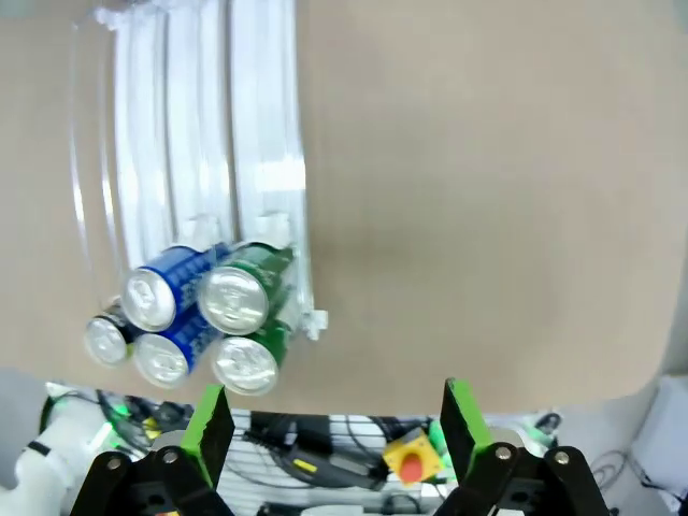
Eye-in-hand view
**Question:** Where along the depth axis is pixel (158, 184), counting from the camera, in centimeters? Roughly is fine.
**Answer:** Approx. 39 cm

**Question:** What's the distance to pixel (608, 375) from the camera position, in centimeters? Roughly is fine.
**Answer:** Approx. 42 cm

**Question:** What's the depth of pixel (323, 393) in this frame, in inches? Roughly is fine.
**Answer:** Approx. 18 in

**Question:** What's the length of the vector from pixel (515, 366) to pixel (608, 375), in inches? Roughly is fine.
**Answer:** Approx. 6 in

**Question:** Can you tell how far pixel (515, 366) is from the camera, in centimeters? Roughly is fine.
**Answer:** Approx. 42 cm

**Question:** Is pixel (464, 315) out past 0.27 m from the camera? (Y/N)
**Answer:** Y

